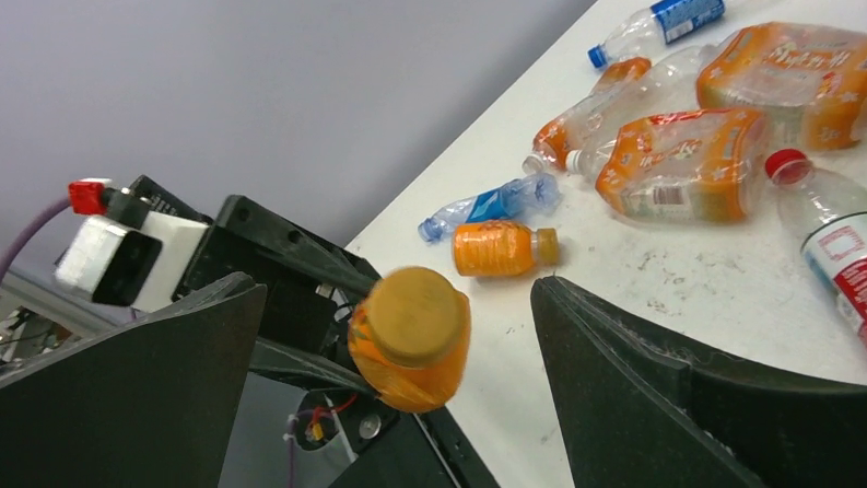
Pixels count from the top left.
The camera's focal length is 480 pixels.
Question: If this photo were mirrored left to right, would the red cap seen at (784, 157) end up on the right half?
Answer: no

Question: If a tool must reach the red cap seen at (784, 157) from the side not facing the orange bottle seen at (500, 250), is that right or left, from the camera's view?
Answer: right

